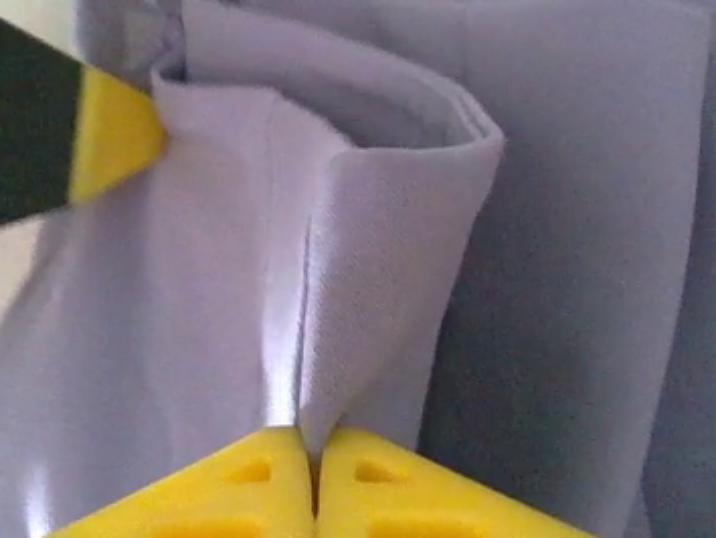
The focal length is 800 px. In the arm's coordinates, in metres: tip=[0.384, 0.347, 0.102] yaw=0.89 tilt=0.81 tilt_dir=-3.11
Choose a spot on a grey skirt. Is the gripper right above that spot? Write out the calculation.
Grey skirt: pixel (577, 193)
Spot straight below the gripper: (549, 389)
Offset right in the picture ~ 0.008 m
Offset up in the picture ~ 0.039 m
Picture right, in the arm's axes = (cos(yaw), sin(yaw)) = (cos(0.89), sin(0.89)) = (0.629, 0.777)
Picture up, in the arm's axes = (-sin(yaw), cos(yaw)) = (-0.777, 0.629)
Move = offset right * picture right + offset up * picture up = 0.008 * (0.629, 0.777) + 0.039 * (-0.777, 0.629) = (-0.025, 0.031) m
New position = tip + move = (0.384, 0.347) + (-0.025, 0.031) = (0.359, 0.378) m
Distance to move = sqrt((-0.025)**2 + 0.031**2) = 0.040 m
Lined up (within 0.02 m)? 0.040 >= 0.02, so no
